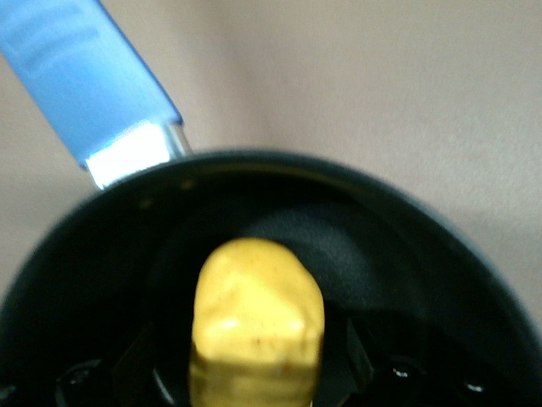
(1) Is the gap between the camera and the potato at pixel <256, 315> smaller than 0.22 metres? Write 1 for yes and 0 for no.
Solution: 1
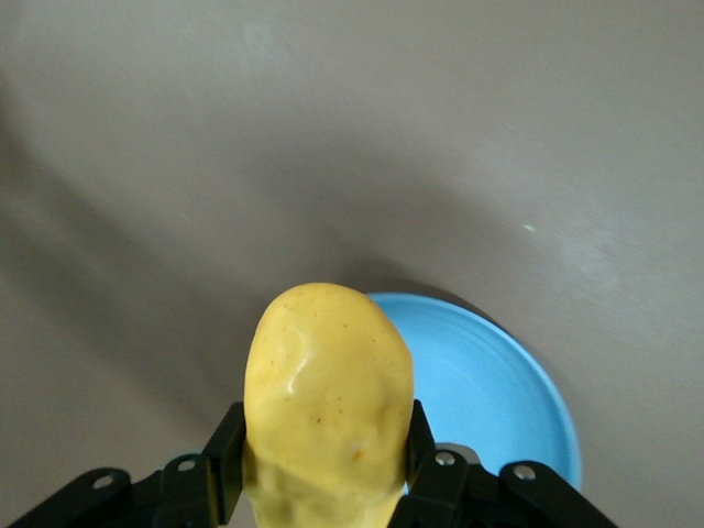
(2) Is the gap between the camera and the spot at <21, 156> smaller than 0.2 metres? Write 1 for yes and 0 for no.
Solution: 0
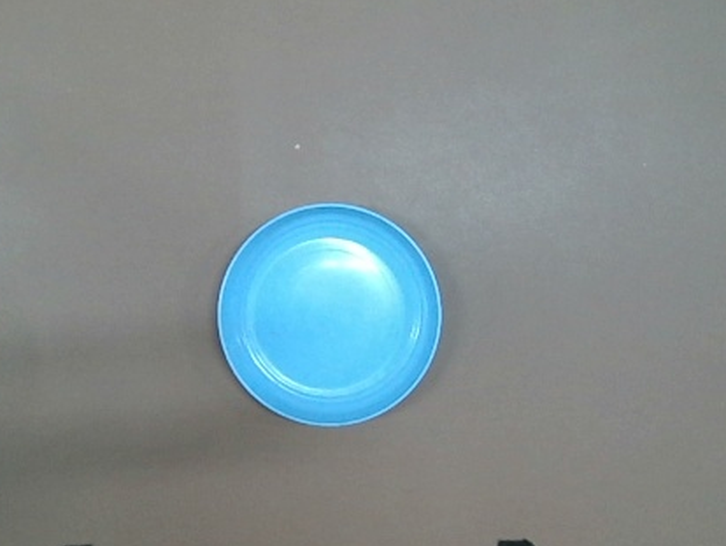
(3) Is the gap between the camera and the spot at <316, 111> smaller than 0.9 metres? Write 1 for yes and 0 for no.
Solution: 1
